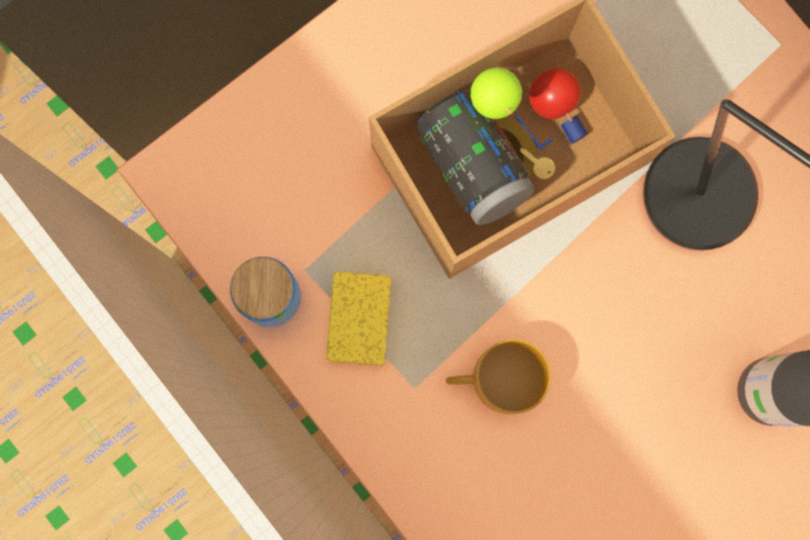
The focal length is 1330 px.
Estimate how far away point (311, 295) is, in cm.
171.2
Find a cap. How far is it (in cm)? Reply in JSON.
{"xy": [574, 129], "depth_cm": 170.8}
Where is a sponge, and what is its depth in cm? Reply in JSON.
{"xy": [359, 318], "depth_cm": 166.8}
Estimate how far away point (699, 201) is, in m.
1.708
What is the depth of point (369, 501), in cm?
244.9
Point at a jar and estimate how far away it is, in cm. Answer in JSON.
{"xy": [265, 292], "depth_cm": 159.1}
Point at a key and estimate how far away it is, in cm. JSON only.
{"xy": [541, 165], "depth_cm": 167.3}
